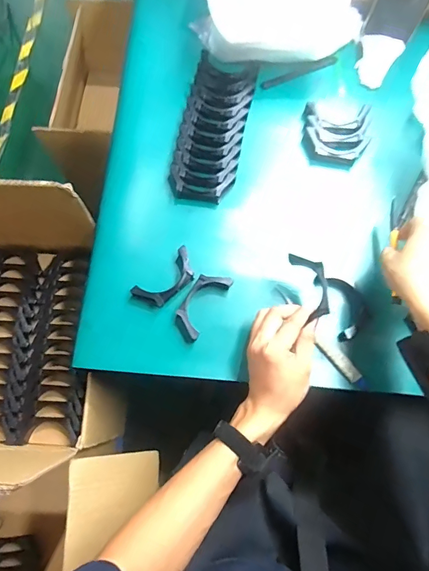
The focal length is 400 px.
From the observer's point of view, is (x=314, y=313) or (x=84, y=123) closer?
(x=314, y=313)

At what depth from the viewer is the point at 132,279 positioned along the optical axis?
523mm

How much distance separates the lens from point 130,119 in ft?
2.030

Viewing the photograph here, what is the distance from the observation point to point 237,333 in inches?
20.39

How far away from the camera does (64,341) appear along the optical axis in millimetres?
611

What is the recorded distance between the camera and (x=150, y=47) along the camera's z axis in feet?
2.142

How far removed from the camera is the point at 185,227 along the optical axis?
1.795 ft

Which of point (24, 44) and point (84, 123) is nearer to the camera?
point (84, 123)

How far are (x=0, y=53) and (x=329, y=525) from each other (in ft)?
5.903

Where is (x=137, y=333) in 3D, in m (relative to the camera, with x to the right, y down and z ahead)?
(-0.101, 0.064, 0.518)

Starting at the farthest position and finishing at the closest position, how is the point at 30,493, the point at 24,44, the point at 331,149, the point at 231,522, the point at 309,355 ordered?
the point at 24,44 > the point at 30,493 > the point at 331,149 > the point at 231,522 > the point at 309,355

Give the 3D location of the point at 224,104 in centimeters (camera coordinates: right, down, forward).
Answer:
(1.4, -26.6, 59.6)

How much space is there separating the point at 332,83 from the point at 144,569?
0.685 m

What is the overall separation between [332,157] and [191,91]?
0.772ft

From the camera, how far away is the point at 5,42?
1.605 metres

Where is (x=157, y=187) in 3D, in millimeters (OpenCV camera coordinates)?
(-81, -139, 571)

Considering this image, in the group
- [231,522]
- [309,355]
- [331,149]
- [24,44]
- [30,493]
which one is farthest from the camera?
[24,44]

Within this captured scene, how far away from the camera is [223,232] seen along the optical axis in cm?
55.8

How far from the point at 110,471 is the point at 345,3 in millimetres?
734

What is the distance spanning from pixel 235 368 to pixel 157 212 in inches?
9.28

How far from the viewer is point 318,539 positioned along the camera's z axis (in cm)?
48.0

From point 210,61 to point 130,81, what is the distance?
129 millimetres

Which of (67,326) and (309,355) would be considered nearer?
(309,355)
